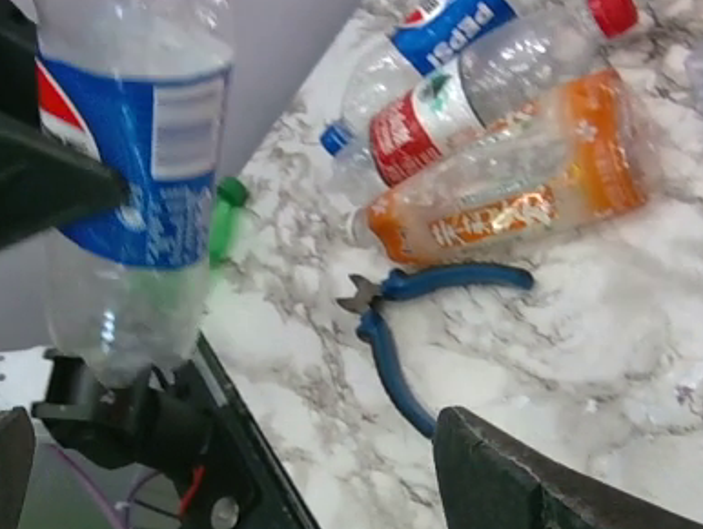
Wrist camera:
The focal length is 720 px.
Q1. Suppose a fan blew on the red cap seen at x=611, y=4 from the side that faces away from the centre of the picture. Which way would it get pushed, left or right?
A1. Left

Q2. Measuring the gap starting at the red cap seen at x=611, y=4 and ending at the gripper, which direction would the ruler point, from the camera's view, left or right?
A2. Left

